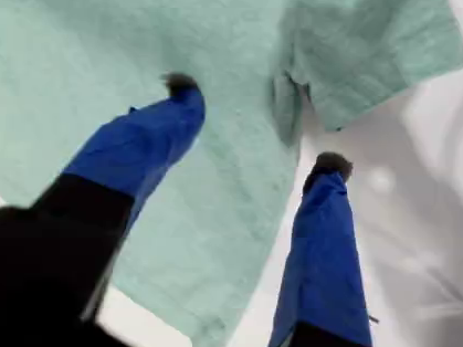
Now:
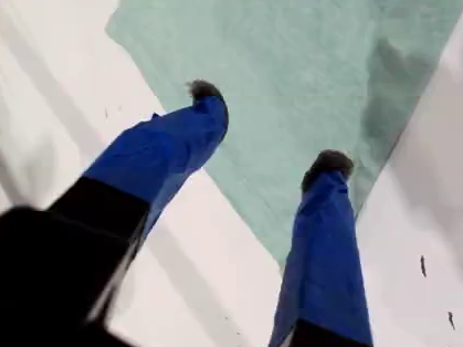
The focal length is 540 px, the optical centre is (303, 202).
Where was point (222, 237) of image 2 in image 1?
[120, 319]
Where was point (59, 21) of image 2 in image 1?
out of view
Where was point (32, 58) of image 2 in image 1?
out of view
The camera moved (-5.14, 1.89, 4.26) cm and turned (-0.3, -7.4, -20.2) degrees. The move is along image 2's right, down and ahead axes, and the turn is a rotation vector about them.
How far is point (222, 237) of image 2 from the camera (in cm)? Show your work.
Same point in image 1: (120, 319)
Lens distortion: small
Corrected for the turn = (120, 319) rotated by (0.3, 7.4, 20.2) degrees = (167, 256)
Shift in x = 167 - 222 = -55 px
Pixels from centre = 167 - 303 = -136 px
Depth = (focal length · move right - pixels from centre · move ahead) / shift = (540 · (-5.14) - (-136) · 4.26) / (-55) = (-2775.6 - (-579.36)) / (-55) = -2196.24 / (-55) = 39.9 cm
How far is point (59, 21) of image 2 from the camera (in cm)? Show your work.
Same point in image 1: out of view, so can't triangulate
Depth by eye ≈ 49.4 cm
